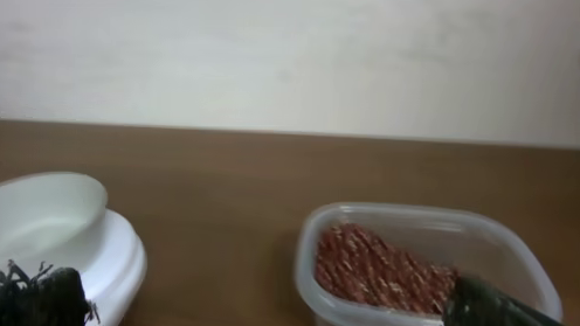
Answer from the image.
Prompt: Camera-wise, the pale wall near (274, 37) or the bowl near (16, 223), which is closer?
Response: the bowl

Prompt: Estimate the distance from the camera to the scale near (116, 276).
Response: 11.9in

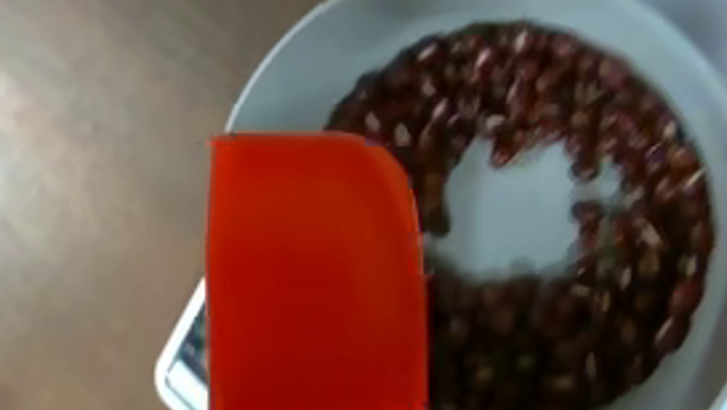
Prompt: Camera-wise, the red scoop near (312, 312) or the white bowl near (525, 208), which is closer?
Response: the red scoop

Prompt: Estimate the distance from the camera to the surface at (302, 105).
Response: 8.5in

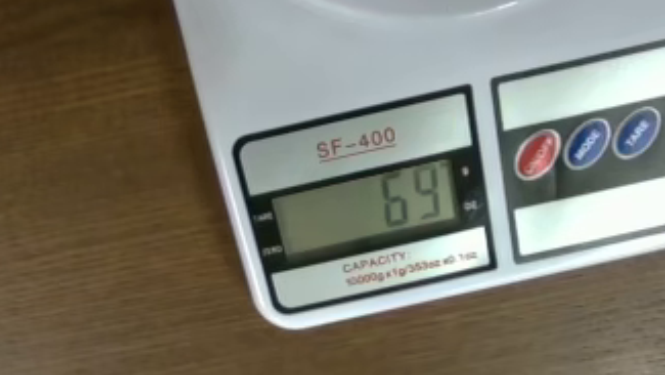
Prompt: Estimate the distance from the camera to the scale display near (373, 214).
Response: 7.6in

